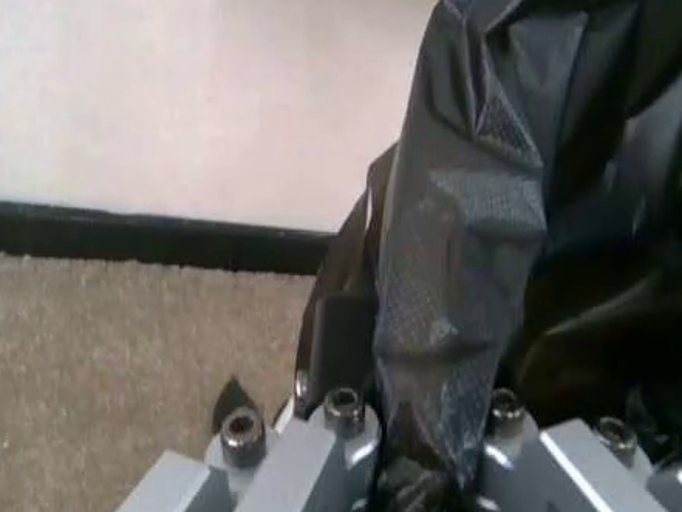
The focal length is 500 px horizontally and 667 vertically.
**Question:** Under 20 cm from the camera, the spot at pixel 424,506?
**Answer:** Yes.

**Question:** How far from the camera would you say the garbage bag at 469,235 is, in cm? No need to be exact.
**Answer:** 9 cm or so.

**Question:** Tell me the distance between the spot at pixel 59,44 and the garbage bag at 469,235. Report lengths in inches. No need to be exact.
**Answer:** Estimated: 16 in.

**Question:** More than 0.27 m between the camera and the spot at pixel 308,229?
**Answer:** Yes.

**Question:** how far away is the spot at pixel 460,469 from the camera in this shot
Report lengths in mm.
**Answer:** Close to 88 mm.

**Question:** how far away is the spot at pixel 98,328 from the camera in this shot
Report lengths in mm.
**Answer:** I'd estimate 486 mm.

